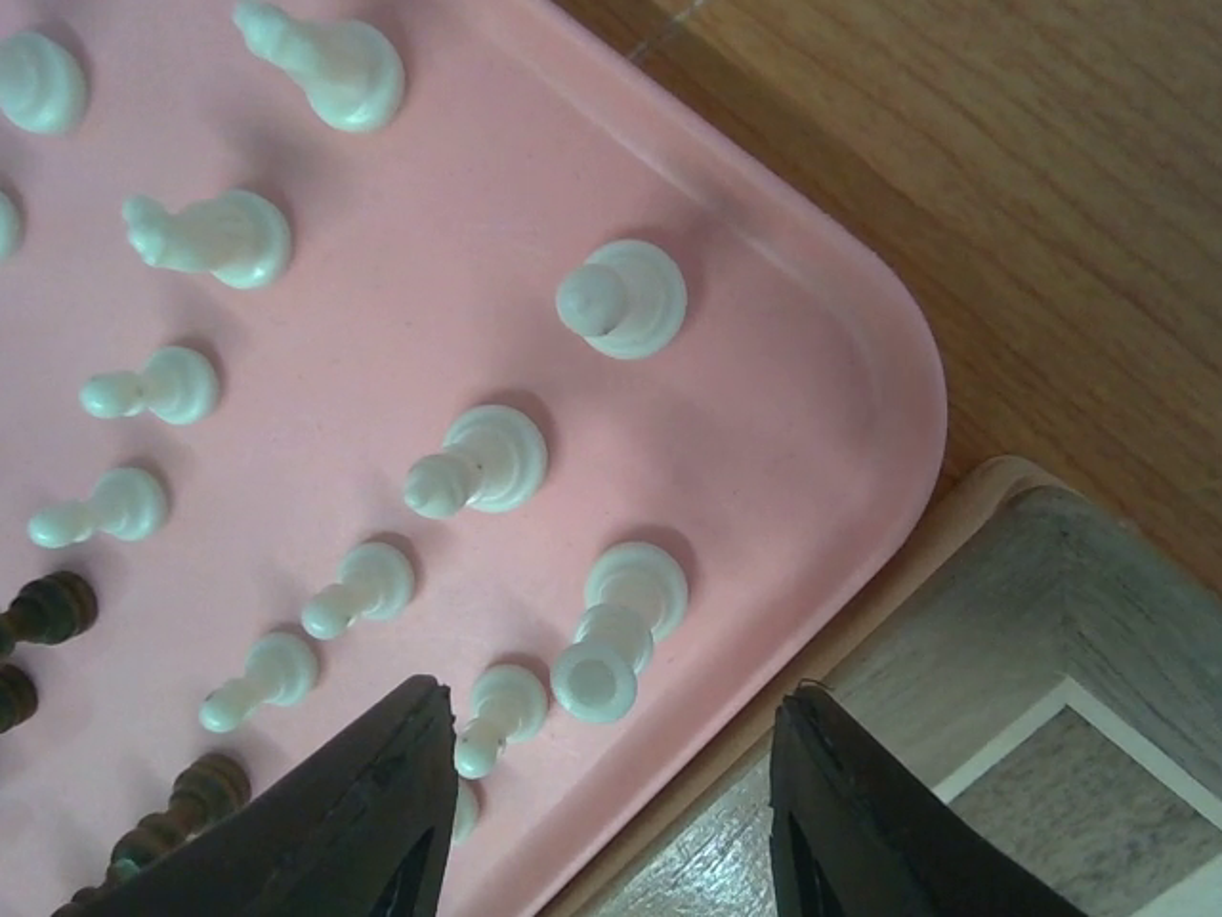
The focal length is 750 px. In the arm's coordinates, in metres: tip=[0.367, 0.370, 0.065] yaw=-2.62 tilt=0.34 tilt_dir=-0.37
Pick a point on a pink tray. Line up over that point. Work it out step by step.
Pink tray: pixel (770, 447)
Spot straight below the gripper: (634, 689)
Offset right in the image: about 0.015 m
Offset up in the image: about 0.028 m
Image right, in the arm's axes = (cos(yaw), sin(yaw)) = (cos(-2.62), sin(-2.62)) = (-0.867, -0.498)
Image up, in the arm's axes = (-sin(yaw), cos(yaw)) = (0.498, -0.867)
Move = offset right * image right + offset up * image up = 0.015 * (-0.867, -0.498) + 0.028 * (0.498, -0.867) = (0.001, -0.032) m
Goal = tip + move = (0.367, 0.370) + (0.001, -0.032) = (0.368, 0.338) m
Length of the move = sqrt(0.001^2 + (-0.032)^2) = 0.032 m
Lined up before moving (within 0.02 m)? 0.032 >= 0.02, so no
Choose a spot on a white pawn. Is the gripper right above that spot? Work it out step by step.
White pawn: pixel (125, 507)
Spot straight below the gripper: (634, 689)
Offset right in the image: about -0.115 m
Offset up in the image: about 0.011 m
Image right, in the arm's axes = (cos(yaw), sin(yaw)) = (cos(-2.62), sin(-2.62)) = (-0.867, -0.498)
Image up, in the arm's axes = (-sin(yaw), cos(yaw)) = (0.498, -0.867)
Move = offset right * image right + offset up * image up = -0.115 * (-0.867, -0.498) + 0.011 * (0.498, -0.867) = (0.105, 0.048) m
Goal = tip + move = (0.367, 0.370) + (0.105, 0.048) = (0.472, 0.418) m
Length of the move = sqrt(0.105^2 + 0.048^2) = 0.115 m
Lined up (within 0.02 m)? 0.115 >= 0.02, so no
